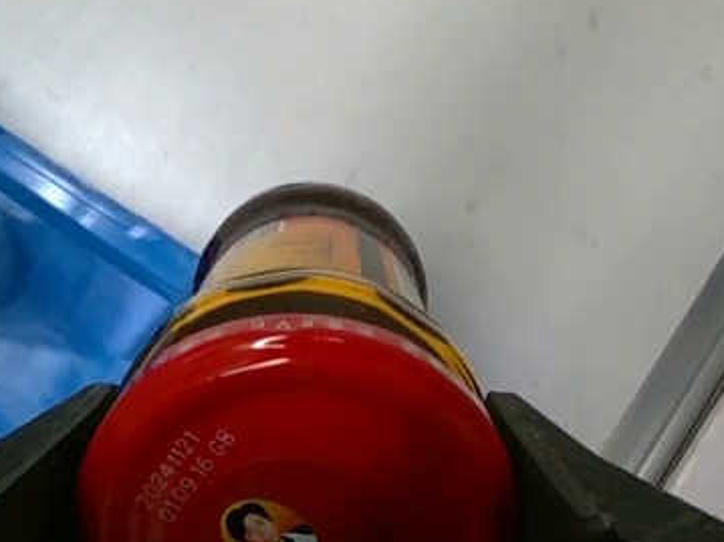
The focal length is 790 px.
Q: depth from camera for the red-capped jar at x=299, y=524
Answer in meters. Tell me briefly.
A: The red-capped jar at x=299, y=524 sits about 0.115 m away.
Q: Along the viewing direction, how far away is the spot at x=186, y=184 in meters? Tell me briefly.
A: About 0.330 m from the camera.
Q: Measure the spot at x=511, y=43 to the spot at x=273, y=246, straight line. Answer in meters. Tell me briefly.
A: Approximately 0.223 m.
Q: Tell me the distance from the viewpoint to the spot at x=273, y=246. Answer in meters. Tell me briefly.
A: Maybe 0.167 m.
